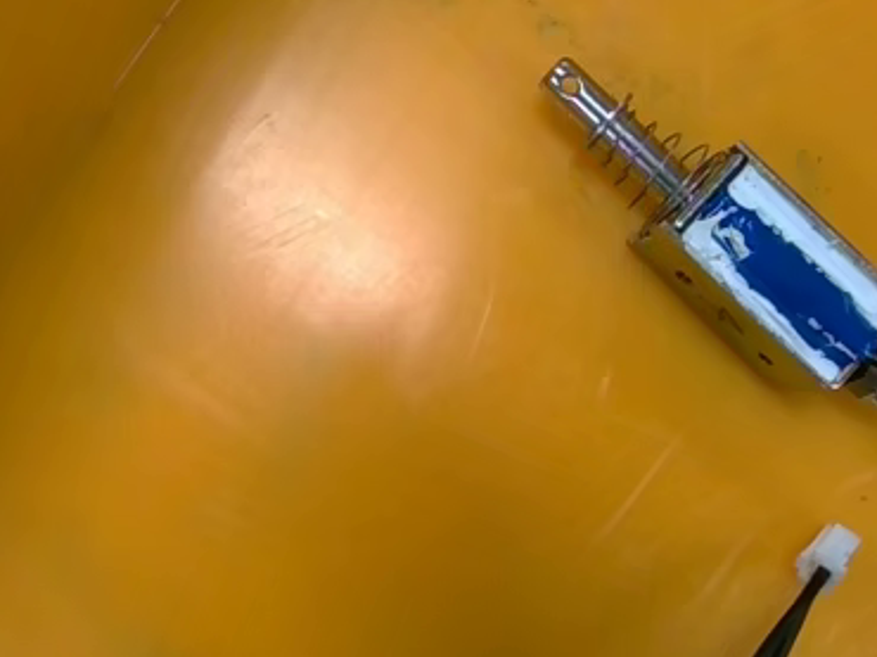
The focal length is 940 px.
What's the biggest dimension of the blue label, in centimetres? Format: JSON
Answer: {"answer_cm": 2.7}
